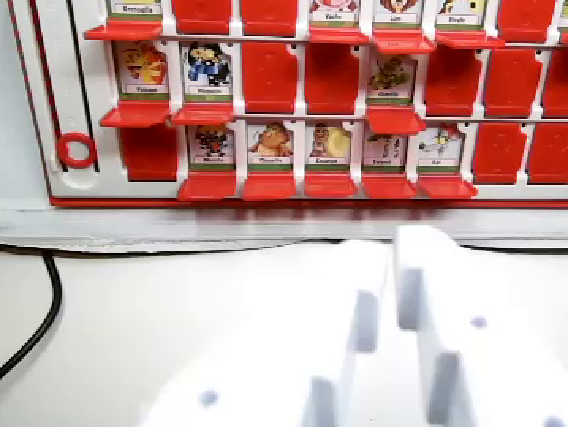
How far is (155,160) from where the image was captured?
0.983ft

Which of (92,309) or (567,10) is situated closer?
(567,10)

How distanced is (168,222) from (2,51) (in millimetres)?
147

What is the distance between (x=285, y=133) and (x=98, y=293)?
134 mm

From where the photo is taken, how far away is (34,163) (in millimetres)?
318

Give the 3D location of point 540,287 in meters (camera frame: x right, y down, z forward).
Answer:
(0.151, 0.044, 0.315)

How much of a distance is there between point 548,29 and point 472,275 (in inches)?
9.06

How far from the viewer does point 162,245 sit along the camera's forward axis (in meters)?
0.316

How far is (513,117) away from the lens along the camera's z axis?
0.288 meters

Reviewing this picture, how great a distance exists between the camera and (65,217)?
1.031 feet

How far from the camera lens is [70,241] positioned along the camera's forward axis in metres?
0.314

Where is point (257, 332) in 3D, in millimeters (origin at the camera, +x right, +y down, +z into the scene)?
(-4, 16, 75)

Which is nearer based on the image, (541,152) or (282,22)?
(282,22)

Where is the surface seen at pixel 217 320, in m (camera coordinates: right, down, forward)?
(-0.036, 0.059, 0.309)

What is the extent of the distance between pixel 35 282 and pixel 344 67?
0.662ft

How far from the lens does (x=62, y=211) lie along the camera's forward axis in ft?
1.032

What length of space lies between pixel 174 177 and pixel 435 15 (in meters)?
0.162

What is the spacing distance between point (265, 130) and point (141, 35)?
0.077m

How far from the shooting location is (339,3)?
10.43 inches

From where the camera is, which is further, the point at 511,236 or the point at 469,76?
the point at 511,236

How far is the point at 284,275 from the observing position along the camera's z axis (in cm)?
31.7
